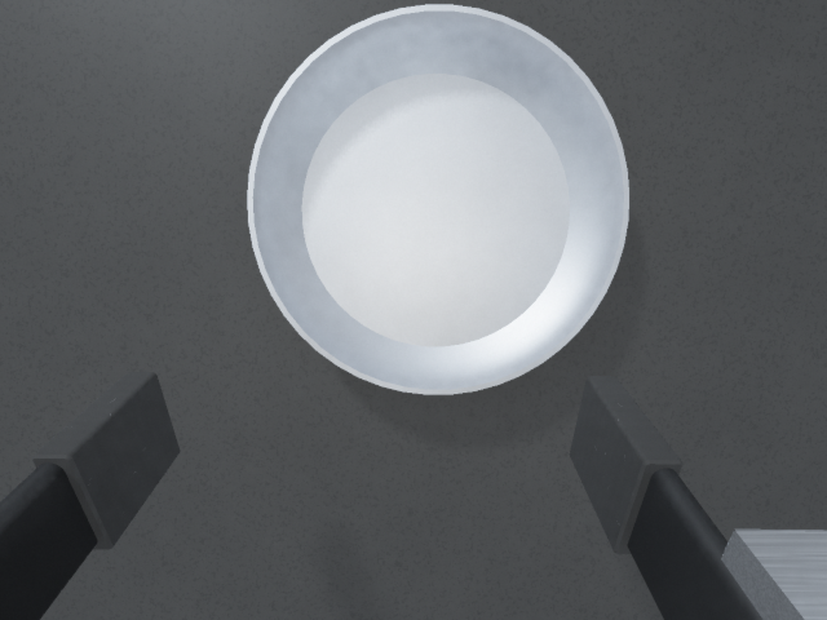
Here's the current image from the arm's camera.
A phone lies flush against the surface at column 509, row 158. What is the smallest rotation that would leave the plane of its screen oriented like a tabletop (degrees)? 0
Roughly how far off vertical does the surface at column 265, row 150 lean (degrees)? 24
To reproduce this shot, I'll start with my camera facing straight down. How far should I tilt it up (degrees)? 6
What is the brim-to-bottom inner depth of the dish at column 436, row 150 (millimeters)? 14
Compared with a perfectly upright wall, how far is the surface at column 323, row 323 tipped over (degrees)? 43
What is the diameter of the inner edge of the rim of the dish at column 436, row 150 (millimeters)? 116
